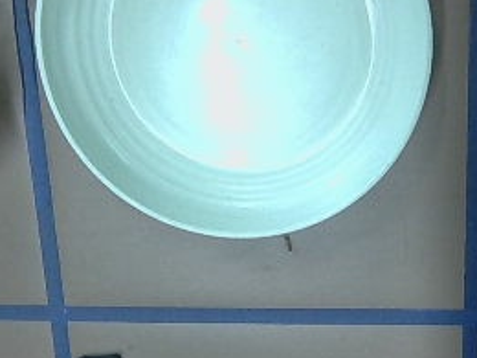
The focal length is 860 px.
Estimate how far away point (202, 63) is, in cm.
44.2
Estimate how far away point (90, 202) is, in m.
0.477
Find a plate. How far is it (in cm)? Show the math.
Pixel: (235, 22)
Opposite edges: (35, 34), (432, 34)
Apparent span = 432 - 35 = 397 px
True span ~ 19.6 cm
Distance from the camera = focal length * true span / apparent span = 860 * 19.6 / 397 = 42.5 cm
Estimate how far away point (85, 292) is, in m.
0.493
